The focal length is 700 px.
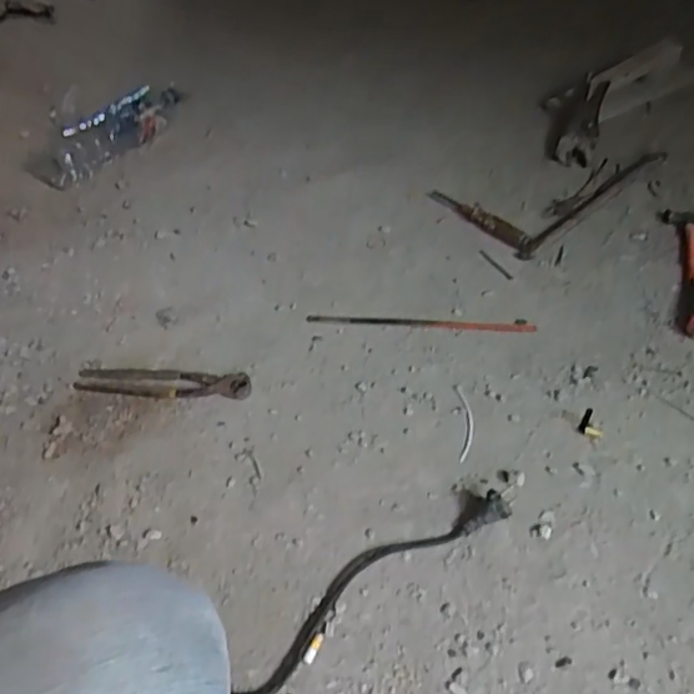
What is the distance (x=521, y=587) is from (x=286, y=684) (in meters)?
0.241

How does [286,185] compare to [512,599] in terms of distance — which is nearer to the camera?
[512,599]

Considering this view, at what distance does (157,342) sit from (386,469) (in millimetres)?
358

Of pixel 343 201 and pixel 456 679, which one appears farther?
pixel 343 201

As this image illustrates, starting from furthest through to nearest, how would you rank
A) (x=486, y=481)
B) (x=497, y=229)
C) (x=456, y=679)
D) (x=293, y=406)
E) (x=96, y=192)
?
(x=96, y=192), (x=497, y=229), (x=293, y=406), (x=486, y=481), (x=456, y=679)

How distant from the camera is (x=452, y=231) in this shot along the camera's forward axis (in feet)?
3.501

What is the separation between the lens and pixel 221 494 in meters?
0.770

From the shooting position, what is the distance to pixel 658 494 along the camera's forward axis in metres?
0.750

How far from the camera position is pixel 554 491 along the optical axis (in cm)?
75.4

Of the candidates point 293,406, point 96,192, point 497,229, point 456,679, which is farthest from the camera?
point 96,192

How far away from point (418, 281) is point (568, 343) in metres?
0.224

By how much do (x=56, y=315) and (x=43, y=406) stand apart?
170mm

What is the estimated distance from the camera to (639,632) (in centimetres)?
64.9

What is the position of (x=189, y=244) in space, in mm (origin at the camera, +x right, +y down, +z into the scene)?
(-245, -160, 1076)

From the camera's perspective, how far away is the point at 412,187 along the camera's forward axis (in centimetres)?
112.1

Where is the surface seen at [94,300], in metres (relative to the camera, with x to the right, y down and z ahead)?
(-0.361, -0.067, 0.990)

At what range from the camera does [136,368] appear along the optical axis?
89.4cm

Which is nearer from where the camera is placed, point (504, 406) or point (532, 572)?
point (532, 572)

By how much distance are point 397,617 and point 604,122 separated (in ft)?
3.134

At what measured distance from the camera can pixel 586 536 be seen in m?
0.719

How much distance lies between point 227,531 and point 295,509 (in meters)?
0.075

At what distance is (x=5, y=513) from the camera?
73.5 cm

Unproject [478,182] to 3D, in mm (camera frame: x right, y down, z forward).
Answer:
(210, -262, 1114)
